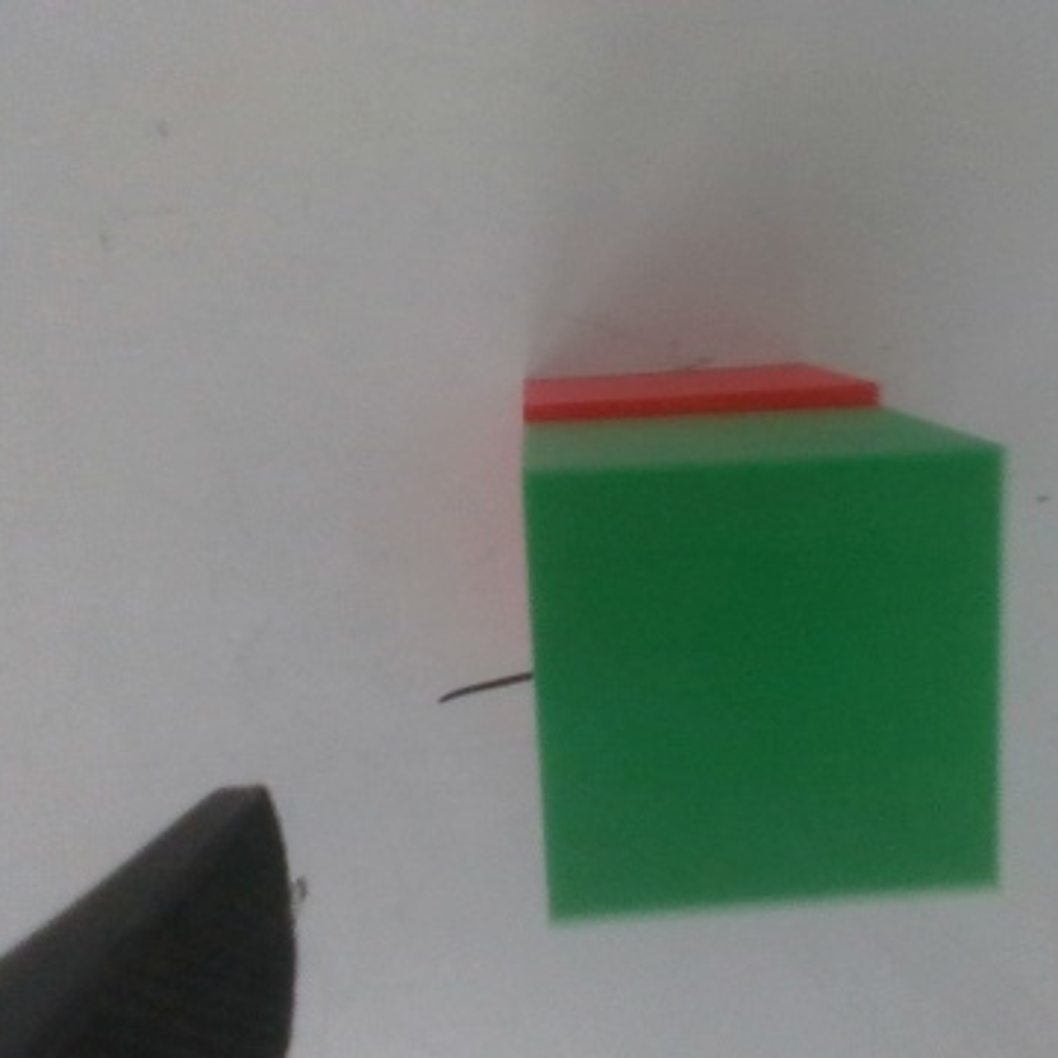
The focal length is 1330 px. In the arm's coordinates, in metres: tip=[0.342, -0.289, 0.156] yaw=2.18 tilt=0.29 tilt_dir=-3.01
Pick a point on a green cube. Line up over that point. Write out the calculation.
Green cube: at (768, 545)
Spot straight below the gripper: (684, 774)
Offset right in the picture: about 0.010 m
Offset up in the picture: about 0.025 m
Picture right, in the arm's axes = (cos(yaw), sin(yaw)) = (cos(2.18), sin(2.18)) = (-0.572, 0.820)
Picture up, in the arm's axes = (-sin(yaw), cos(yaw)) = (-0.820, -0.572)
Move = offset right * picture right + offset up * picture up = 0.010 * (-0.572, 0.820) + 0.025 * (-0.820, -0.572) = (-0.026, -0.006) m
Goal = tip + move = (0.342, -0.289) + (-0.026, -0.006) = (0.316, -0.295) m
Length of the move = sqrt((-0.026)^2 + (-0.006)^2) = 0.027 m
Lined up before the move (within 0.02 m)? 0.027 >= 0.02, so no
